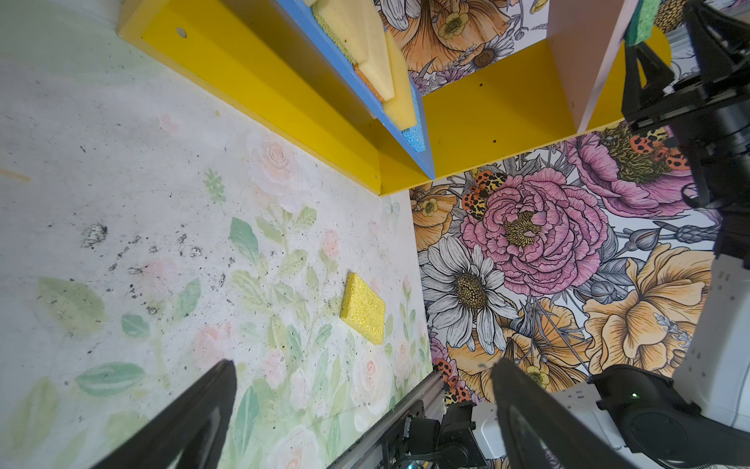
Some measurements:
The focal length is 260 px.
- If a photographer sorted just the yellow sponge near (363, 306) and the green sponge near (641, 23) into near and far layers, would the yellow sponge near (363, 306) go in the foreground or the background?
- The background.
- In a 1x2 grid whose cells are indexed by decreasing x, which cell contains the green sponge near (641, 23), column 1 or column 0?
- Column 0.
- Applying a synthetic depth-of-field filter focused right near the lens, which would lose less detail, the yellow sponge near (363, 306) or the green sponge near (641, 23)?
- The green sponge.
- Does nudging the yellow sponge near (363, 306) on its right side, as the camera sees it, move it farther or closer, relative to the green sponge near (641, 23)?
- Farther.
